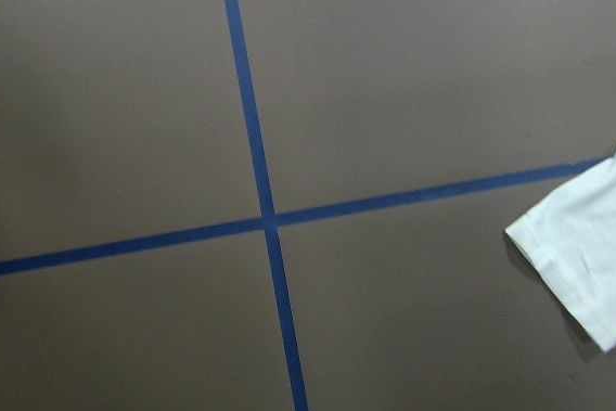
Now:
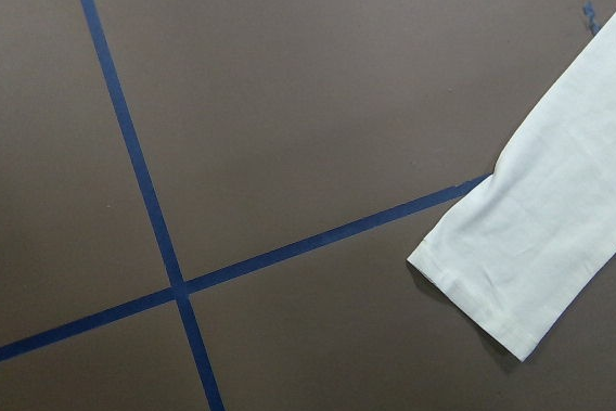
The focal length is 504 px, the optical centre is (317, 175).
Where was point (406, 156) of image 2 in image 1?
[523, 123]
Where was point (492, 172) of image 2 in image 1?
[612, 156]
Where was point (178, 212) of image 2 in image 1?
[279, 142]
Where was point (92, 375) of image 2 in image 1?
[174, 289]
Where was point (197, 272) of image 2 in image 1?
[289, 207]
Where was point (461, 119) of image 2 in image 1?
[590, 93]
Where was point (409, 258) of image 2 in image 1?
[507, 230]
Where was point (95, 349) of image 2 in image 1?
[180, 265]
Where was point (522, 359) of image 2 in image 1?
[605, 349]
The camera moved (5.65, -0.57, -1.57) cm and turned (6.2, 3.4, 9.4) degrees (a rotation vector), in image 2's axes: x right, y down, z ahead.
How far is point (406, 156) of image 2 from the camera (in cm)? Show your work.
Same point in image 1: (523, 123)
Lens distortion: small
Corrected for the turn = (523, 123) rotated by (-6.2, -3.4, -9.4) degrees = (481, 149)
Parallax in x = 481 - 406 = 75 px
Pixels from centre = 481 - 317 = 164 px
Depth = (focal length · move right - pixels from centre · move ahead) / parallax = (504 · 5.65 - 164 · (-1.57)) / 75 = (2847.6 - (-257.48)) / 75 = 3105.08 / 75 = 41.4 cm
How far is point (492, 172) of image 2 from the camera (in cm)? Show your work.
Same point in image 1: (612, 156)
Lens distortion: small
Corrected for the turn = (612, 156) rotated by (-6.2, -3.4, -9.4) degrees = (570, 166)
Parallax in x = 570 - 492 = 78 px
Pixels from centre = 570 - 317 = 253 px
Depth = (focal length · move right - pixels from centre · move ahead) / parallax = (504 · 5.65 - 253 · (-1.57)) / 78 = (2847.6 - (-397.21)) / 78 = 3244.81 / 78 = 41.6 cm
